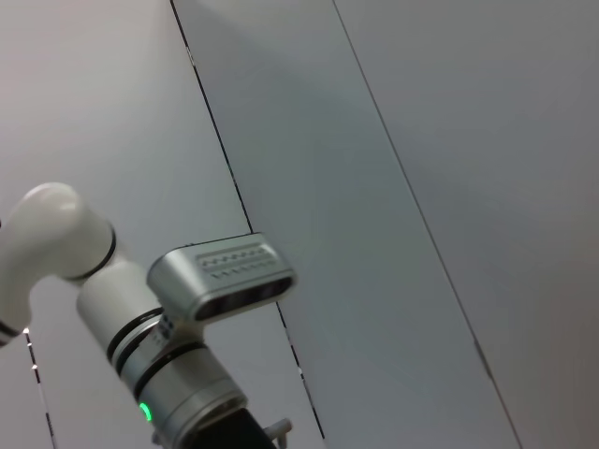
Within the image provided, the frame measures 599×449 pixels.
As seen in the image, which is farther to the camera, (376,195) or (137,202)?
(137,202)

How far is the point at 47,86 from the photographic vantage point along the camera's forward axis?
102.1 cm

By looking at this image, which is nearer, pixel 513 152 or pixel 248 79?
pixel 513 152

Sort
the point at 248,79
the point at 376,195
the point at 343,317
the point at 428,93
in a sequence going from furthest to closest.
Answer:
1. the point at 248,79
2. the point at 343,317
3. the point at 376,195
4. the point at 428,93

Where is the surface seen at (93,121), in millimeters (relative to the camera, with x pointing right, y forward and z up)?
(-385, 1034, 190)

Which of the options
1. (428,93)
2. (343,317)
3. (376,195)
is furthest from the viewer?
(343,317)

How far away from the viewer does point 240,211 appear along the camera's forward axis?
1.091m

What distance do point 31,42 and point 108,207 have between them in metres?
0.343

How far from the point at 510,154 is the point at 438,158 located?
0.099 metres

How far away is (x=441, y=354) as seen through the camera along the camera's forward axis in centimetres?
74.8

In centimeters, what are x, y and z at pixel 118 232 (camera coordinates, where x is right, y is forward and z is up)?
(-32.2, 97.9, -1.1)

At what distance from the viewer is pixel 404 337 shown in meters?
0.797

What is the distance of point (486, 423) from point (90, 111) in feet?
2.729

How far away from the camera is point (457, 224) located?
2.274 ft

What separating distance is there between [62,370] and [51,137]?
0.399 meters

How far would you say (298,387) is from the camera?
3.334 ft

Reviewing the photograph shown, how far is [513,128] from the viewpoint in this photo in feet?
2.014

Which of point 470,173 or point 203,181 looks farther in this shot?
point 203,181

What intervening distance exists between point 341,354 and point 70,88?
0.678 meters

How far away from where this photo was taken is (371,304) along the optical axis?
33.21 inches

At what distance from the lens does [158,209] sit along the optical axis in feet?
3.359

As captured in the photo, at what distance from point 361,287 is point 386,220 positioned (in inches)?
4.88

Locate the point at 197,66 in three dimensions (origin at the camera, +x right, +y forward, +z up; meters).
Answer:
(-0.219, 1.158, 0.324)
